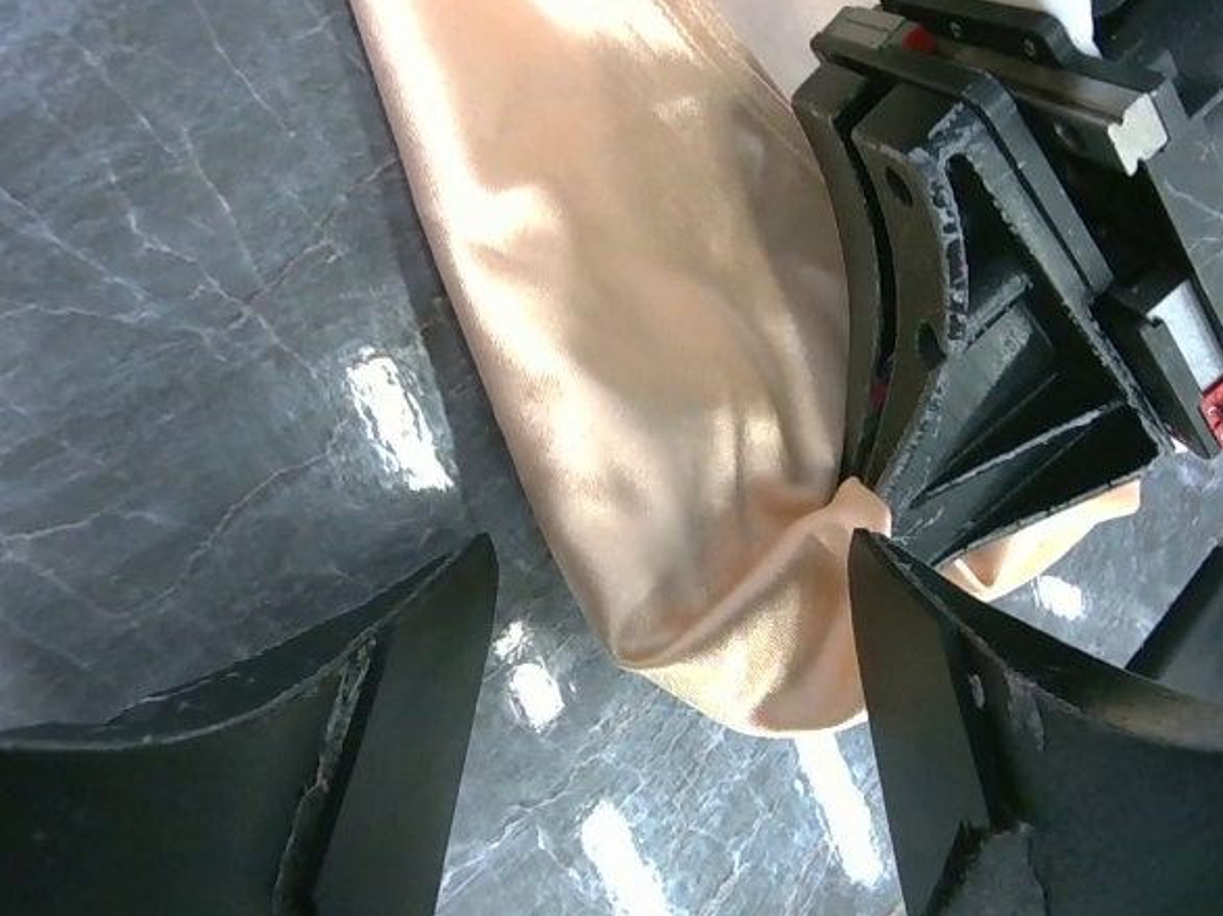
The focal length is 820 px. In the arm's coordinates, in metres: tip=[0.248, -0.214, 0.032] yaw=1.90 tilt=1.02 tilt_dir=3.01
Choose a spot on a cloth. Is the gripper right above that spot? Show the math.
Cloth: pixel (618, 190)
Where the gripper would land: (621, 546)
Offset right in the image ≈ 0.003 m
Offset up in the image ≈ 0.073 m
Image right, in the arm's axes = (cos(yaw), sin(yaw)) = (cos(1.90), sin(1.90)) = (-0.323, 0.946)
Image up, in the arm's axes = (-sin(yaw), cos(yaw)) = (-0.946, -0.323)
Move = offset right × image right + offset up × image up = 0.003 × (-0.323, 0.946) + 0.073 × (-0.946, -0.323) = (-0.070, -0.021) m
Goal = tip + move = (0.248, -0.214) + (-0.070, -0.021) = (0.178, -0.235) m
Distance to move = √((-0.070)² + (-0.021)²) = 0.073 m
Lined up (within 0.02 m)? 0.073 ≥ 0.02, so no
